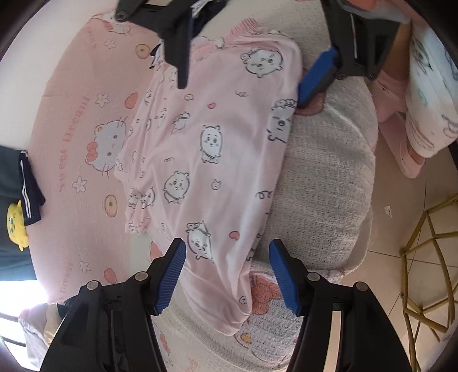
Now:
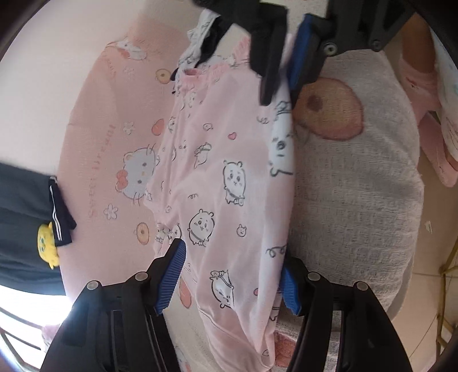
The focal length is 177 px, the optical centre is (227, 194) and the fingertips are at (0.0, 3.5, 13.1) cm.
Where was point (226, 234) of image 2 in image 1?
[201, 190]
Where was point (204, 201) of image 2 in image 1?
[179, 163]
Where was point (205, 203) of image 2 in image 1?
[181, 165]
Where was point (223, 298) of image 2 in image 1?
[199, 249]
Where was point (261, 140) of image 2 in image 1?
[238, 109]
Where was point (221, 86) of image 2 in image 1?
[207, 64]
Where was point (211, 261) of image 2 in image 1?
[186, 216]
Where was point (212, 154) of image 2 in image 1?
[191, 121]
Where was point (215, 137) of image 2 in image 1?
[194, 107]
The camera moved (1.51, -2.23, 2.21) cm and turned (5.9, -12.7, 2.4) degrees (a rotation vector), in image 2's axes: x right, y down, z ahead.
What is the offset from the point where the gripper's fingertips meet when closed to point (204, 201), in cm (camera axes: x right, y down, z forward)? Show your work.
In image 1: (179, 163)
Lens distortion: small
Without the rotation = (179, 163) rotated by (-5.9, 12.7, -2.4) degrees = (219, 183)
Disparity in y = 183 − 201 = -18 px
Pixels from centre = 183 − 194 = -11 px
Depth = (focal length × move down − pixels from centre × move ahead) / disparity = (177 × (-2.23) − (-11) × 2.21) / (-18) = (-394.71 − (-24.31)) / (-18) = -370.4 / (-18) = 20.6 cm
Right of the camera = (x − centre x) × depth / focal length = (204 − 227) × 20.6 / 177 = -2.7 cm
Down from the camera = (y − centre y) × depth / focal length = (201 − 194) × 20.6 / 177 = 0.8 cm
From the fingertips = (right, down, depth) − fingertips = (-2.7, 0.8, 20.6) − (0.0, 3.5, 13.1) = (-2.7, -2.7, 7.5) cm
If I closed now, would that point be between the fingertips? no
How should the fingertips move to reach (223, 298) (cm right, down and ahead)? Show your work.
In image 1: (199, 249)
Lens distortion: too large to triangulate
Estimated depth ≈ 14.2 cm
Right of the camera ≈ -0.3 cm
Down from the camera ≈ 9.6 cm
From the fingertips = (right, down, depth) − fingertips = (-0.3, 9.6, 14.2) − (0.0, 3.5, 13.1) = (-0.3, 6.1, 1.1) cm
If I closed now, would that point be between the fingertips? no
